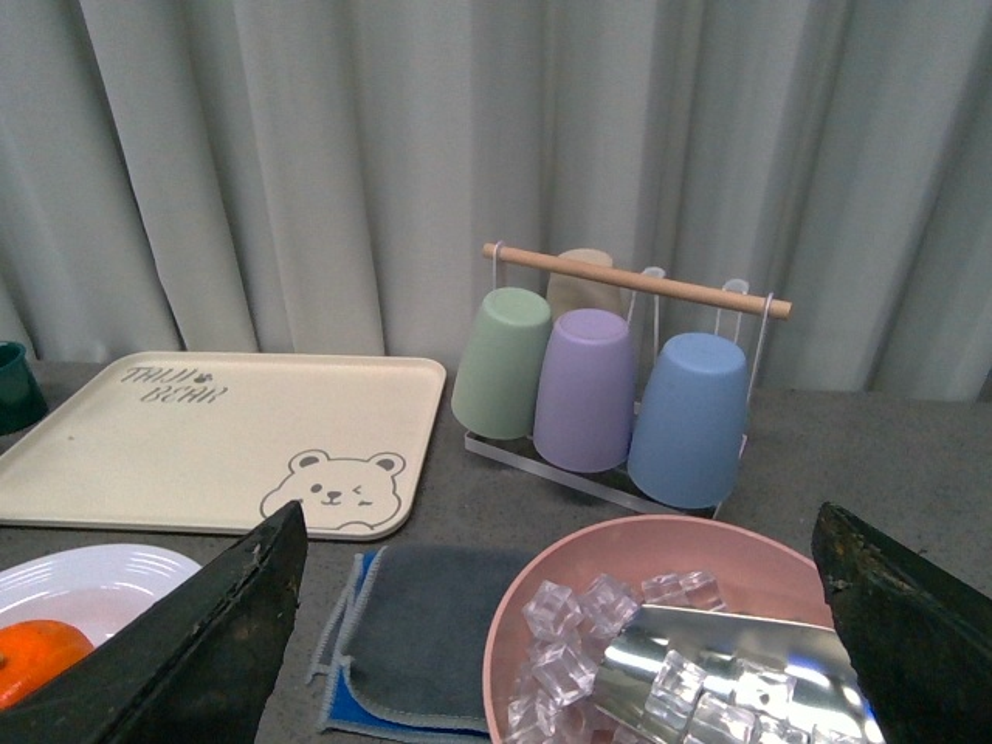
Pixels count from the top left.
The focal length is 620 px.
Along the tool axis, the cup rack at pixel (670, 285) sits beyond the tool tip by 37.2 cm.
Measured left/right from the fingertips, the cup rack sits 12.4 cm right.
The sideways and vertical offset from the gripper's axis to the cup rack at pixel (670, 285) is 12.4 cm right and 10.6 cm down.
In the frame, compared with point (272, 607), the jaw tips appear higher.
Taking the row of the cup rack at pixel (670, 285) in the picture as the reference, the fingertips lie below it.
